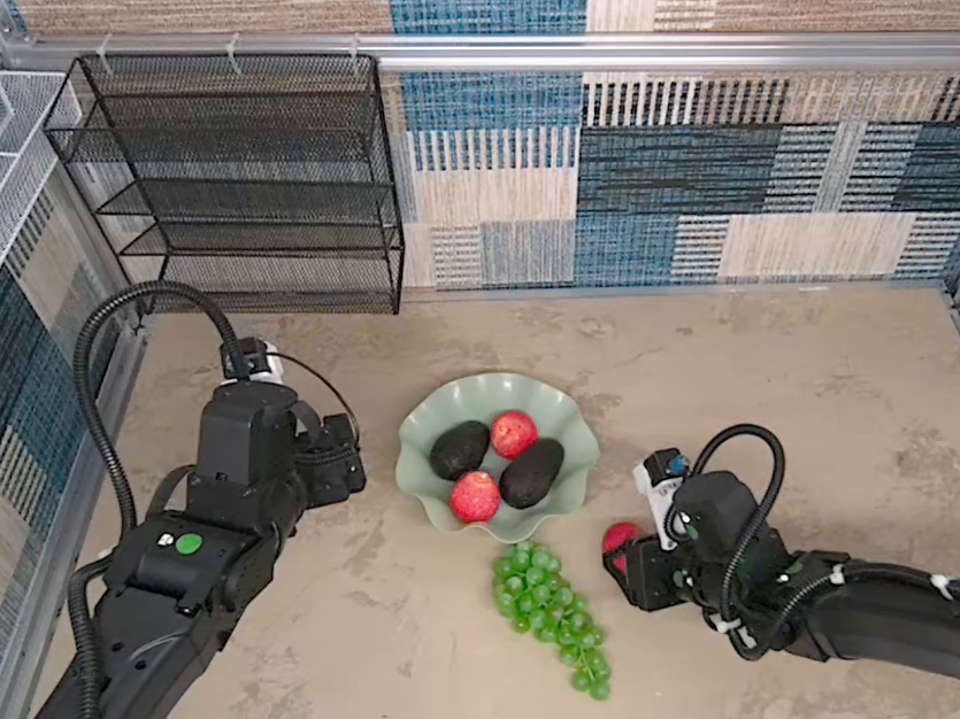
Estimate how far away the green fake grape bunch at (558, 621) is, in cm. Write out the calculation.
Opposite edges: (505, 551), (610, 691)
True span: about 17.6 cm
Span in the image = sqrt((610 - 505)^2 + (691 - 551)^2) = 175 px
Focal length: about 870 px
Distance from the camera = focal length * true span / span in the image = 870 * 17.6 / 175 = 87.5 cm
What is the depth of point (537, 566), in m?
0.910
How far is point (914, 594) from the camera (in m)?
0.575
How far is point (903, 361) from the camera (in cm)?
116.3
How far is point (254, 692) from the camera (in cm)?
88.4
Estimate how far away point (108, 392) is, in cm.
119.4
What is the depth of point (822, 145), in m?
1.106
